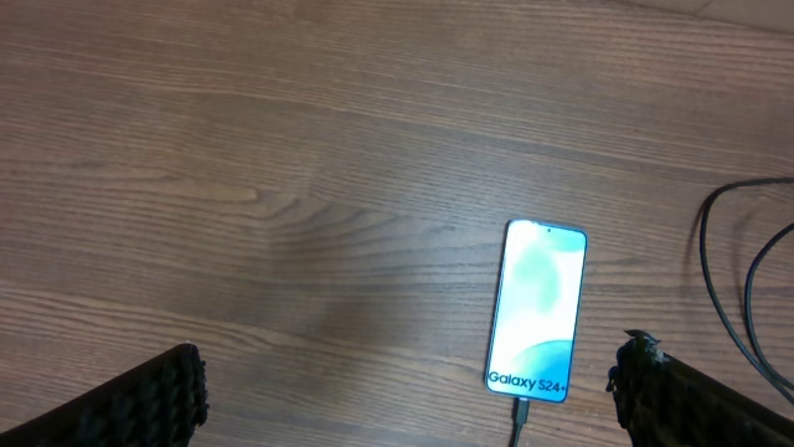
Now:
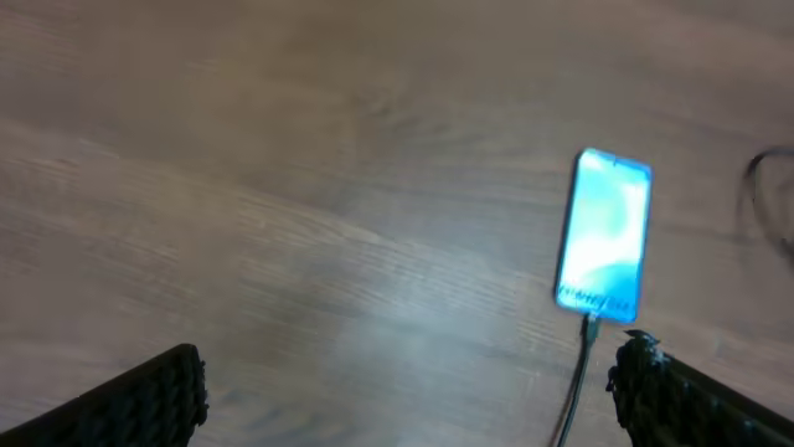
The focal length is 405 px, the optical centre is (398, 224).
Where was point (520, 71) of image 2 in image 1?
[443, 129]
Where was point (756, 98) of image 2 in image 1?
[715, 121]
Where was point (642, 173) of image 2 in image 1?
[577, 238]
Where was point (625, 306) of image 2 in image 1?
[556, 386]
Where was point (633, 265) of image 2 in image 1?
[566, 339]
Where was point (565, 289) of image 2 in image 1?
[494, 375]
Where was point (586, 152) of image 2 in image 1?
[515, 221]
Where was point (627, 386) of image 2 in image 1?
on the gripper
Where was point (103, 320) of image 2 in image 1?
out of view
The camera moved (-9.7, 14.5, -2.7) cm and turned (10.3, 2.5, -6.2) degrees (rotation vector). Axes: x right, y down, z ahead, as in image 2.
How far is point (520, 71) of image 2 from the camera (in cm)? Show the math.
Same point in image 1: (443, 129)
Lens distortion: small
Without the rotation = (443, 129) rotated by (-10.3, -2.5, 6.2) degrees = (430, 208)
Parallax in y = 208 - 71 = 137 px
Pixels from centre = 208 - 224 = -16 px
Depth = (focal length × move down - pixels from centre × move ahead) / parallax = (405 × 14.5 - (-16) × (-2.7)) / 137 = (5872.5 - 43.2) / 137 = 5829.3 / 137 = 42.5 cm
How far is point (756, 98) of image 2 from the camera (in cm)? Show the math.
Same point in image 1: (715, 121)
Lens distortion: small
Without the rotation = (715, 121) rotated by (-10.3, -2.5, 6.2) degrees = (686, 230)
Parallax in y = 230 - 98 = 132 px
Pixels from centre = 230 - 224 = 6 px
Depth = (focal length × move down - pixels from centre × move ahead) / parallax = (405 × 14.5 - 6 × (-2.7)) / 132 = (5872.5 - (-16.2)) / 132 = 5888.7 / 132 = 44.6 cm
